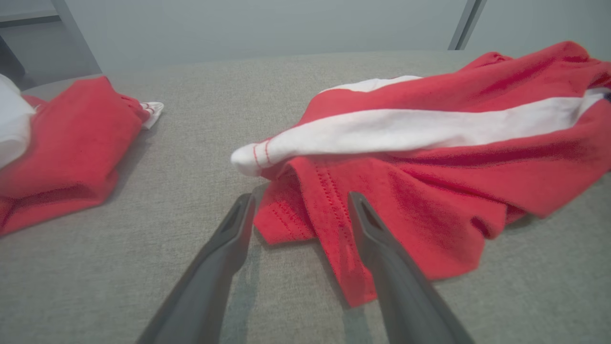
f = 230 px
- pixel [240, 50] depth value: 58 centimetres
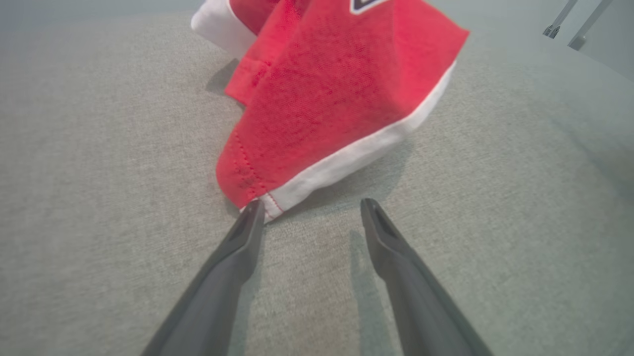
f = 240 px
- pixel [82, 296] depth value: 9 centimetres
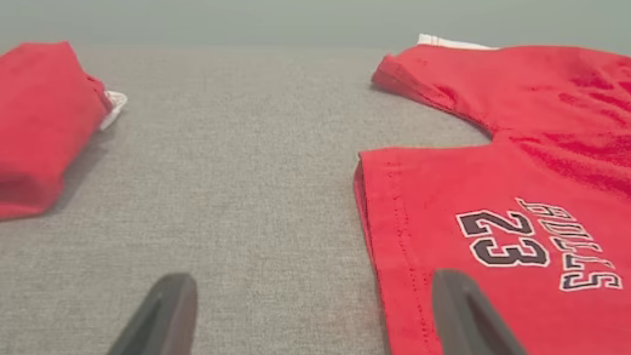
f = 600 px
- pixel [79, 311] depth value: 22 centimetres
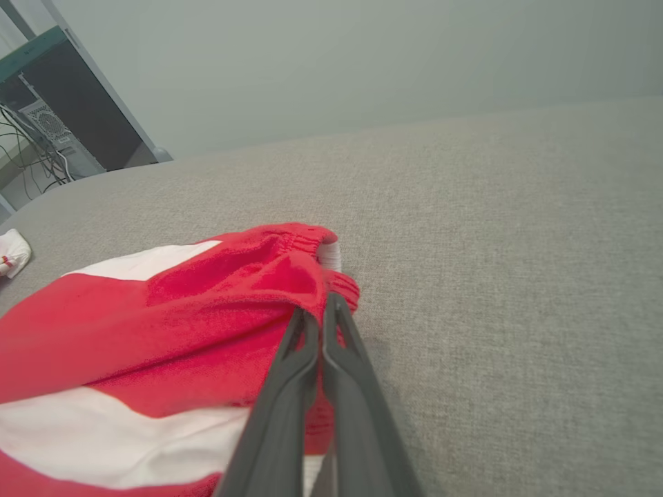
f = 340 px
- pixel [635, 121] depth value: 23 centimetres
